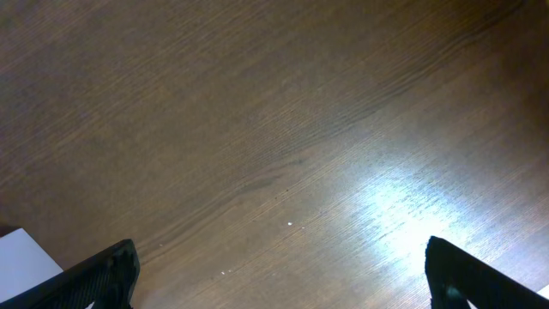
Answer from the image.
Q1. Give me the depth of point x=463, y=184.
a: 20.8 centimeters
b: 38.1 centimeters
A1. b

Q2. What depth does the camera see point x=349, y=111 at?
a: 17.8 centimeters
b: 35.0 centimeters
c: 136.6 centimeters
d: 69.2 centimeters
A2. b

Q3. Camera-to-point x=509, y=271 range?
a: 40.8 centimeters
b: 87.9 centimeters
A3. a

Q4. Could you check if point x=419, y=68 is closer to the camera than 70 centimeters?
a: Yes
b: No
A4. a

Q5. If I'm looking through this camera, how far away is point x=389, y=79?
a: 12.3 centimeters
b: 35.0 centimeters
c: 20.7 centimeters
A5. b

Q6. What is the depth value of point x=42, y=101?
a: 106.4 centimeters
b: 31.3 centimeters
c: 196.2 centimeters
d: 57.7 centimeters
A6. b

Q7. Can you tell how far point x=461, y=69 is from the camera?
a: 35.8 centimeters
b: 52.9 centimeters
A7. a

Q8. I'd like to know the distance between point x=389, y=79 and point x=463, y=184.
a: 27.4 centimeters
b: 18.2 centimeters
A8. b

